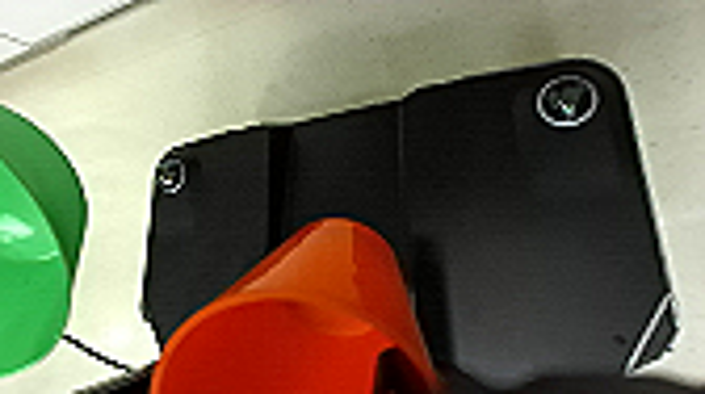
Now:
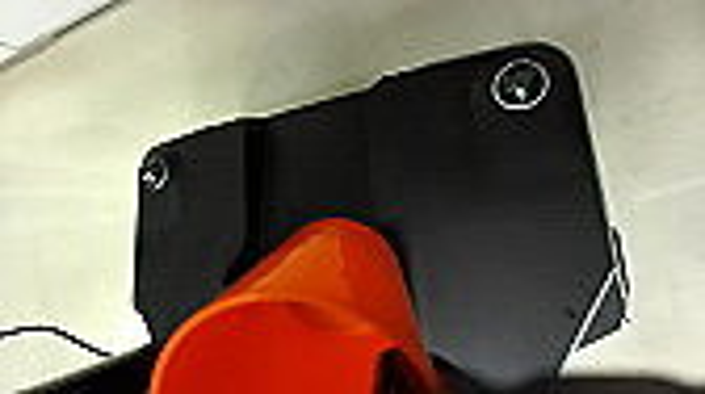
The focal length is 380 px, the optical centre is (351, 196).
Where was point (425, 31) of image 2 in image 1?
[450, 47]
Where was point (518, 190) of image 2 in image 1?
[563, 208]
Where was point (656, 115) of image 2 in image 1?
[685, 140]
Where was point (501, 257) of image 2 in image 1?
[544, 278]
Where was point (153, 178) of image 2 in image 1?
[168, 180]
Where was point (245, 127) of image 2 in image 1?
[270, 133]
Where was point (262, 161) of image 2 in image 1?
[285, 168]
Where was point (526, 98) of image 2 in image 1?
[575, 115]
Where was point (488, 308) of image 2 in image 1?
[530, 330]
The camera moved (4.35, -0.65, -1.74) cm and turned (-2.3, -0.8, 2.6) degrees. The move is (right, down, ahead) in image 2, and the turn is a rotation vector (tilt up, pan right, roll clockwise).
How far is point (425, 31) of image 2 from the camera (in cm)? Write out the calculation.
Match in image 1: (450, 47)
Lens distortion: small
Corrected for the turn = (450, 47) rotated by (2.3, 0.8, -2.6) degrees = (450, 24)
Shift in x = 450 - 425 = 25 px
Pixels from centre = 450 - 351 = 99 px
Depth = (focal length * move right - pixels from centre * move ahead) / shift = (380 * 4.35 - 99 * (-1.74)) / 25 = (1653 - (-172.26)) / 25 = 1825.26 / 25 = 73.0 cm
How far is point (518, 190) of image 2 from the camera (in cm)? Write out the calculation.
Match in image 1: (563, 208)
Lens distortion: small
Corrected for the turn = (563, 208) rotated by (2.3, 0.8, -2.6) degrees = (570, 183)
Shift in x = 570 - 518 = 52 px
Pixels from centre = 570 - 351 = 219 px
Depth = (focal length * move right - pixels from centre * move ahead) / shift = (380 * 4.35 - 219 * (-1.74)) / 52 = (1653 - (-381.06)) / 52 = 2034.06 / 52 = 39.1 cm
